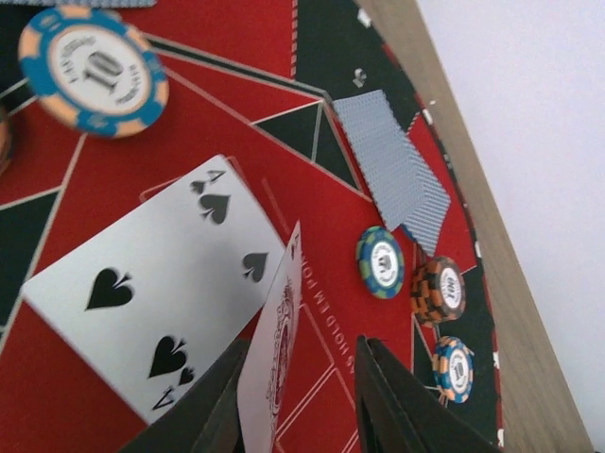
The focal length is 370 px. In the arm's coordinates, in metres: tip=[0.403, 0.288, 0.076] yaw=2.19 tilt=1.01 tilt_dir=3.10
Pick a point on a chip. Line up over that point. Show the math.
Chip: pixel (93, 71)
Spot straight below the gripper: (202, 352)
Offset right in the picture ≈ -0.054 m
Offset up in the picture ≈ 0.081 m
Picture right, in the arm's axes = (cos(yaw), sin(yaw)) = (cos(2.19), sin(2.19)) = (-0.580, 0.814)
Picture up, in the arm's axes = (-sin(yaw), cos(yaw)) = (-0.814, -0.580)
Move = offset right * picture right + offset up * picture up = -0.054 * (-0.580, 0.814) + 0.081 * (-0.814, -0.580) = (-0.035, -0.091) m
Target = tip + move = (0.403, 0.288) + (-0.035, -0.091) = (0.368, 0.197) m
Distance to move = sqrt((-0.035)^2 + (-0.091)^2) = 0.097 m
Lined up to begin with (within 0.02 m)? 0.097 >= 0.02, so no
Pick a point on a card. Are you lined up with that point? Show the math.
Card: pixel (152, 297)
Spot straight below the gripper: (202, 352)
Offset right in the picture ≈ -0.020 m
Offset up in the picture ≈ 0.018 m
Picture right, in the arm's axes = (cos(yaw), sin(yaw)) = (cos(2.19), sin(2.19)) = (-0.580, 0.814)
Picture up, in the arm's axes = (-sin(yaw), cos(yaw)) = (-0.814, -0.580)
Move = offset right * picture right + offset up * picture up = -0.020 * (-0.580, 0.814) + 0.018 * (-0.814, -0.580) = (-0.003, -0.027) m
Target = tip + move = (0.403, 0.288) + (-0.003, -0.027) = (0.400, 0.261) m
Distance to move = sqrt((-0.003)^2 + (-0.027)^2) = 0.027 m
Lined up (within 0.02 m)? 0.027 >= 0.02, so no
